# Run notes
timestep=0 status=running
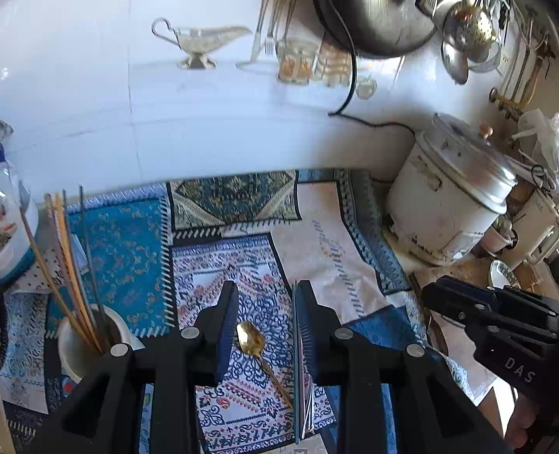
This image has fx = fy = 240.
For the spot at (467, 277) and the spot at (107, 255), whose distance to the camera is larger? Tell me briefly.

The spot at (467, 277) is further away.

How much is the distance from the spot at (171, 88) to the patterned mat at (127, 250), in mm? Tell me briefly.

~261 millimeters

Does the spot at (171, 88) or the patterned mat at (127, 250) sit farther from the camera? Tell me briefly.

The patterned mat at (127, 250) is more distant.

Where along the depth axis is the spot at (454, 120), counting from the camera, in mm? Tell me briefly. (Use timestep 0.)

Roughly 337 millimeters from the viewpoint.

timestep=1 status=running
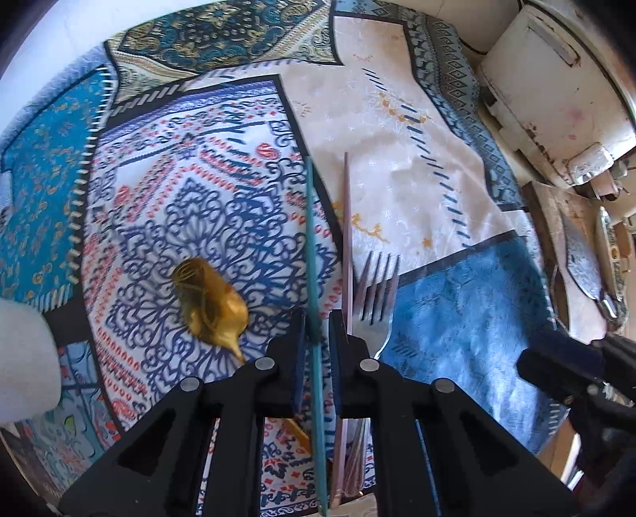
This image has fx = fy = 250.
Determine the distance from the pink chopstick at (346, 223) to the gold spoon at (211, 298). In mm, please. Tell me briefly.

Best guess: 86 millimeters.

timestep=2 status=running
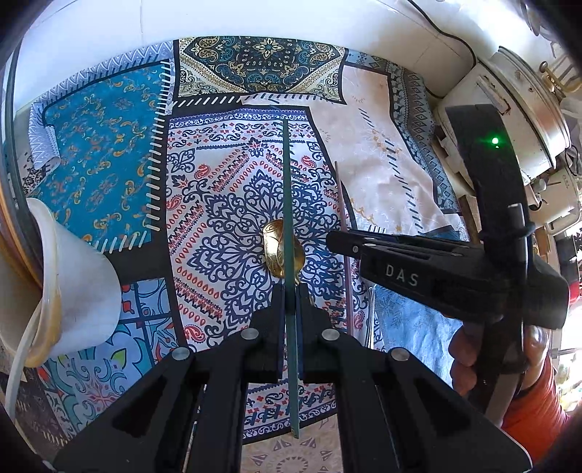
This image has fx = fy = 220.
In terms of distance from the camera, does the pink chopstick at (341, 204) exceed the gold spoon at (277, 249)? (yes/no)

yes

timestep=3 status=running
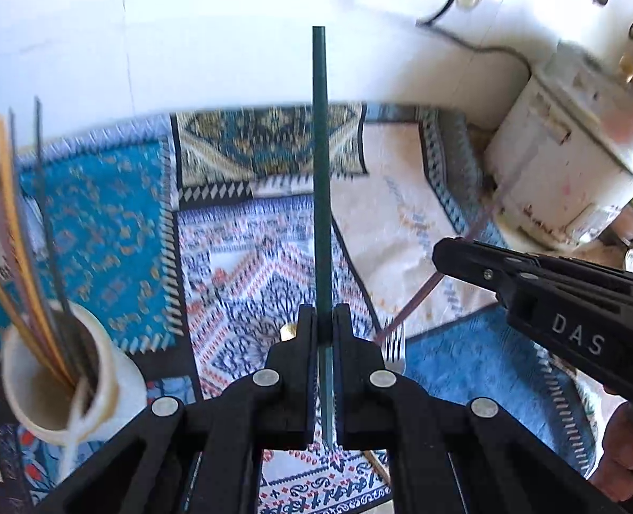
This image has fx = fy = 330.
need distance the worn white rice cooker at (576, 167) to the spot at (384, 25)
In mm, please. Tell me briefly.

Roughly 295 millimeters.

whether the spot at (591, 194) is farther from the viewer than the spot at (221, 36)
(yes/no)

yes

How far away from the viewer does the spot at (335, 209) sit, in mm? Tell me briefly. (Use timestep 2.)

Depth: 211 millimeters.

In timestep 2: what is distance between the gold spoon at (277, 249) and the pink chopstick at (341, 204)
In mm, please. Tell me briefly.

Straight line: 85 millimeters.

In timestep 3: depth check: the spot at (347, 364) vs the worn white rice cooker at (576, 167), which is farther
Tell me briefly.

The worn white rice cooker at (576, 167), it's more distant.

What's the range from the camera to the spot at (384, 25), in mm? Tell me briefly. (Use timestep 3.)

The depth is 299 millimeters.

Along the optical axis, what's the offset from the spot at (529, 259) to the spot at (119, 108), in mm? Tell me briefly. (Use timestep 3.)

by 155 millimeters

